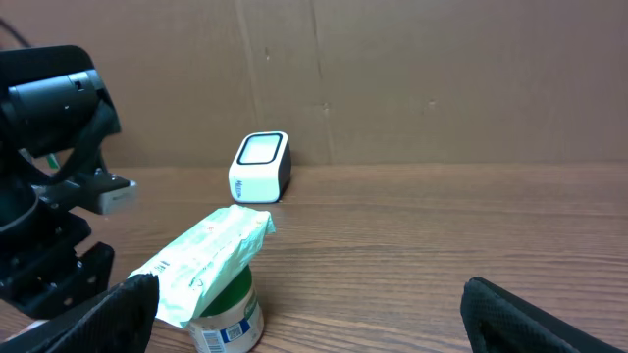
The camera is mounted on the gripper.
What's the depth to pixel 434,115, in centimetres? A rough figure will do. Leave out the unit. 56
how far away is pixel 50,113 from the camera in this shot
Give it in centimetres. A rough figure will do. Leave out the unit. 20
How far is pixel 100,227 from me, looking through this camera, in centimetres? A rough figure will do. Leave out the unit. 54
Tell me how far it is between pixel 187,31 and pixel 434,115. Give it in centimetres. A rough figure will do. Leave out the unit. 50
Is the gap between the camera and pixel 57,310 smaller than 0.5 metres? yes
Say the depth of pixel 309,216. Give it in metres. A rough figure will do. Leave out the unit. 0.49
